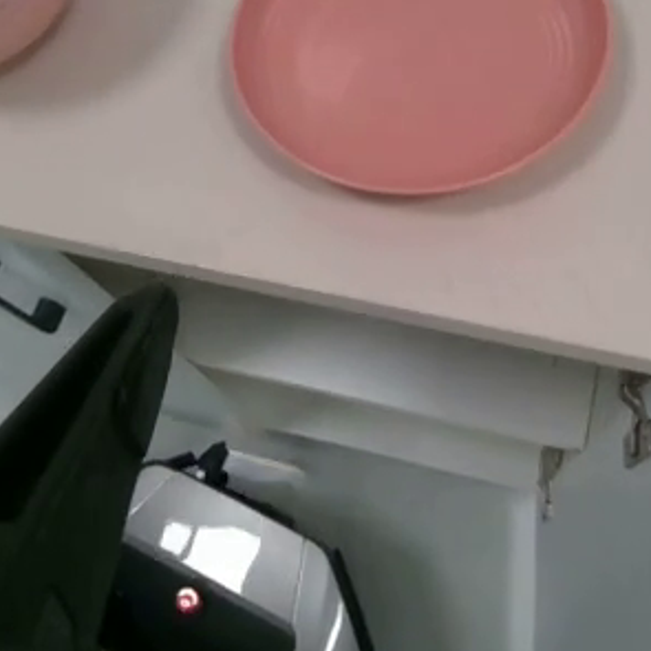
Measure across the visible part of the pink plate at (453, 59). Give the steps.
Actual span ≈ 16.6 cm
Opposite edges: (232, 59), (607, 59)
Span in pixels = 607 - 232 = 375 px
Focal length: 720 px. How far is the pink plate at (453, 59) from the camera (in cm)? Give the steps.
Depth = focal length × actual span / span in pixels = 720 × 16.6 / 375 = 31.9 cm
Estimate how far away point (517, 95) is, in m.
0.33
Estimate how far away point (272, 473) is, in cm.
104.4
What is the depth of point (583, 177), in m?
0.31
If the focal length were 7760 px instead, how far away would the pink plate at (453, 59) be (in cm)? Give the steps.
Depth = focal length × actual span / span in pixels = 7760 × 16.6 / 375 = 343.5 cm
